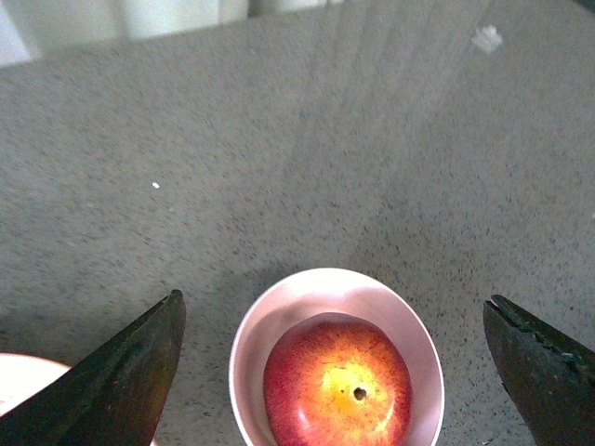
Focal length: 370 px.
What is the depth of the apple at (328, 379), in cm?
18.4
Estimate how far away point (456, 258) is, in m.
0.305
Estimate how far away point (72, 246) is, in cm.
25.3
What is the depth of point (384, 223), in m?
0.311
